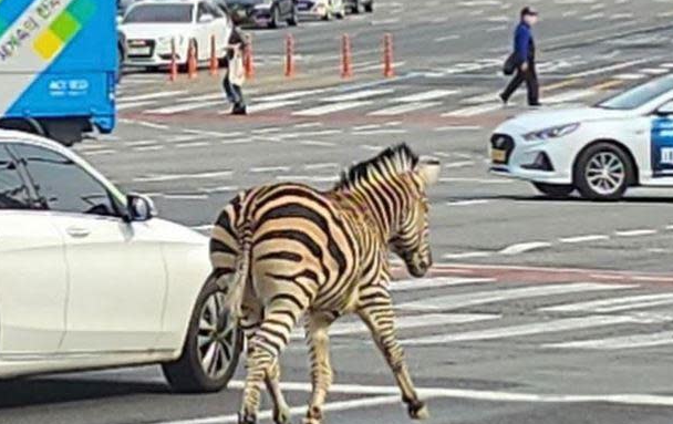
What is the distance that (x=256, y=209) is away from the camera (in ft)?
41.0

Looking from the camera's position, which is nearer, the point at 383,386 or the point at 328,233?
the point at 328,233

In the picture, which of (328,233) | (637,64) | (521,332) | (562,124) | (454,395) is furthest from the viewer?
(637,64)

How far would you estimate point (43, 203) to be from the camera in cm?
1401

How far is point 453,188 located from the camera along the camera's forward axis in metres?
31.7

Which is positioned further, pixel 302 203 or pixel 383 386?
pixel 383 386

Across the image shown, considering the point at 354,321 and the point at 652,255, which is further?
the point at 652,255

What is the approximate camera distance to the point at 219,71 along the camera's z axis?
2253 inches

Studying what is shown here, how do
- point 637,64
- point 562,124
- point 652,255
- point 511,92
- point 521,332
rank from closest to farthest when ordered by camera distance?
1. point 521,332
2. point 652,255
3. point 562,124
4. point 511,92
5. point 637,64

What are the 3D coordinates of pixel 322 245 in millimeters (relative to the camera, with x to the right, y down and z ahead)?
(-62, 148, 12484)

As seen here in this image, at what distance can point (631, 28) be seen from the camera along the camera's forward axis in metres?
71.7

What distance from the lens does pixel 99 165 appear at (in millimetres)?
35513

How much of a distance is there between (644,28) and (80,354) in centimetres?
5835

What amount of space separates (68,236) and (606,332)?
5380 millimetres

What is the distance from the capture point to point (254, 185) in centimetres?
3148

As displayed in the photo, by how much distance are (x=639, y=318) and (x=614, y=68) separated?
37598 millimetres

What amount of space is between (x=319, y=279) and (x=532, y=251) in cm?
1194

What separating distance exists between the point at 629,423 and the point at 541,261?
9648 mm

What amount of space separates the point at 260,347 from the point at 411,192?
1453mm

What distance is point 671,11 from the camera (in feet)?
261

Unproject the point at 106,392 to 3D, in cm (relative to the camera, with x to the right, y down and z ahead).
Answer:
(-123, 97, 1500)

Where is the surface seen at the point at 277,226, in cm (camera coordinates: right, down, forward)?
(-26, 6, 1241)

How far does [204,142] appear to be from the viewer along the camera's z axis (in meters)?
39.6
